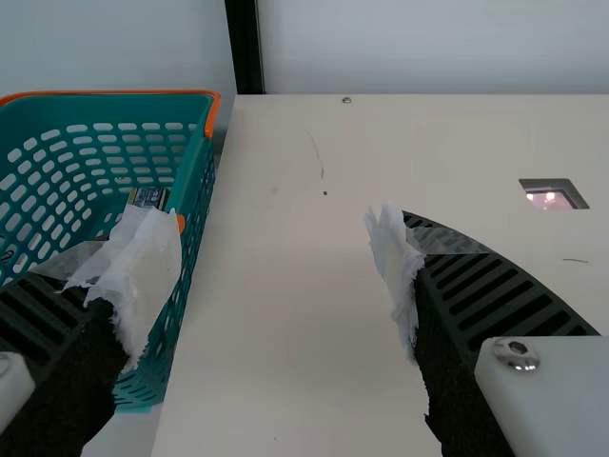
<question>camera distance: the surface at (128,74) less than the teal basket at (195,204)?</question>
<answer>nope</answer>
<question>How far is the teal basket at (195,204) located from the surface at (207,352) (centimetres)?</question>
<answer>14.7</answer>
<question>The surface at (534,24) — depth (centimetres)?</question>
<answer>52.5</answer>
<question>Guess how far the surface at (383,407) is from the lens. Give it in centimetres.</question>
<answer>28.1</answer>
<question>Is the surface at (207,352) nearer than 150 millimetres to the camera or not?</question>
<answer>nope</answer>
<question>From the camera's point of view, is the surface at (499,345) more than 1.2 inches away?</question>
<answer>yep</answer>
